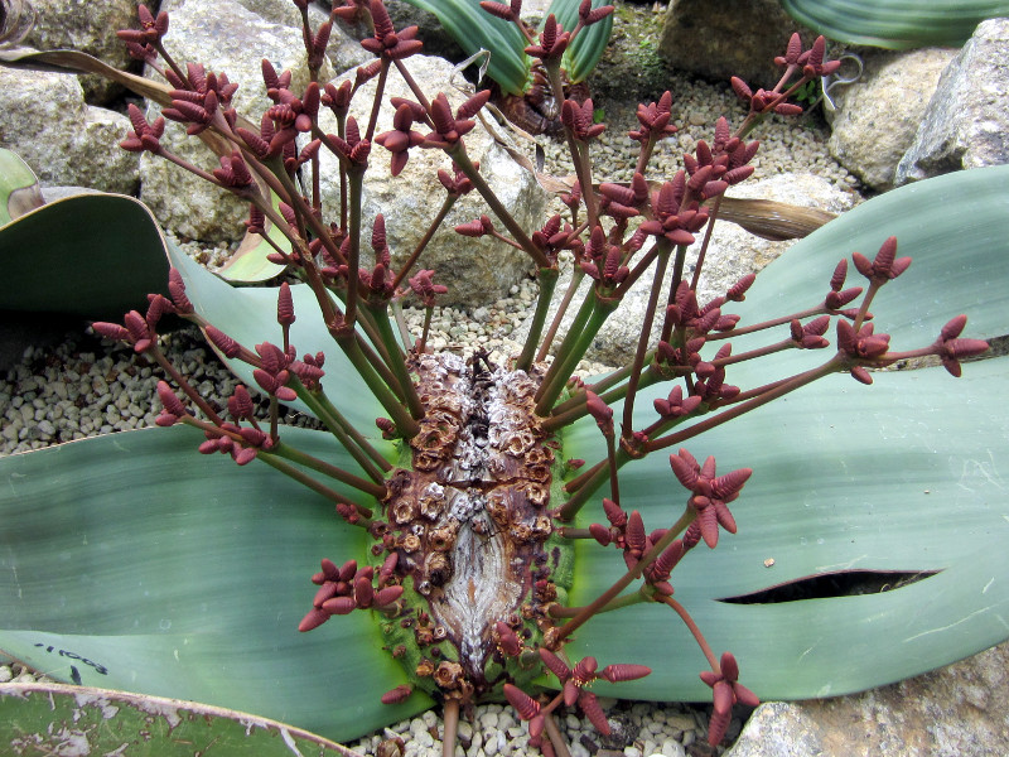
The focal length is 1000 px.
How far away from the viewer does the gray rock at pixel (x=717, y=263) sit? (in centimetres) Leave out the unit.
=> 80.2
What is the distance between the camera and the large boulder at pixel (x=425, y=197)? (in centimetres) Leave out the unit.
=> 80.3
